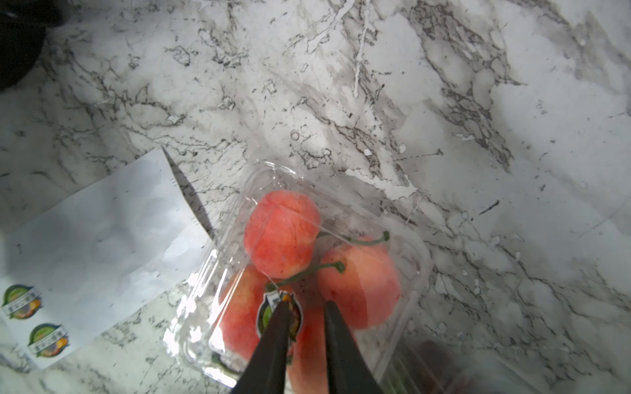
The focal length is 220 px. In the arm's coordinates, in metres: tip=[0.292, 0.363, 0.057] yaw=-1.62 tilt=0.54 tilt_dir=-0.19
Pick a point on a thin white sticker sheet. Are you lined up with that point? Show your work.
Thin white sticker sheet: pixel (119, 242)
Spot straight below the gripper: (306, 301)
Offset right in the picture ≈ -0.112 m
Offset up in the picture ≈ 0.023 m
Picture right, in the arm's axes = (cos(yaw), sin(yaw)) = (cos(-1.62), sin(-1.62)) = (-0.049, -0.999)
Picture up, in the arm's axes = (-sin(yaw), cos(yaw)) = (0.999, -0.049)
Move = offset right · picture right + offset up · picture up = -0.112 · (-0.049, -0.999) + 0.023 · (0.999, -0.049) = (0.028, 0.111) m
Goal = tip + move = (0.292, 0.363) + (0.028, 0.111) = (0.320, 0.474) m
Length of the move = √(0.028² + 0.111²) = 0.114 m
Lined up (within 0.02 m)? 0.114 ≥ 0.02, so no
